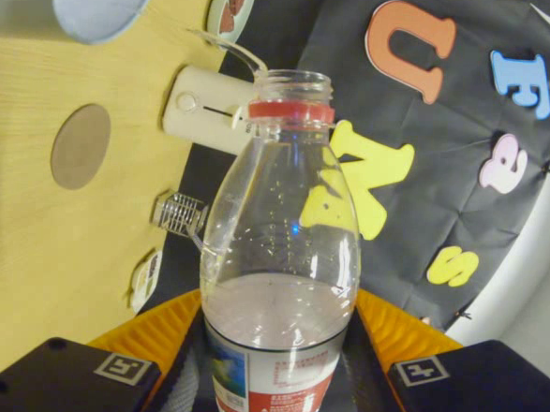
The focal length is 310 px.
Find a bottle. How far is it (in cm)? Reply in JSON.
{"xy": [282, 231], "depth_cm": 9.6}
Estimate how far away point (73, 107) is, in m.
0.262
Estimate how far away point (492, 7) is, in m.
0.737
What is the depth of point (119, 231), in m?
0.507
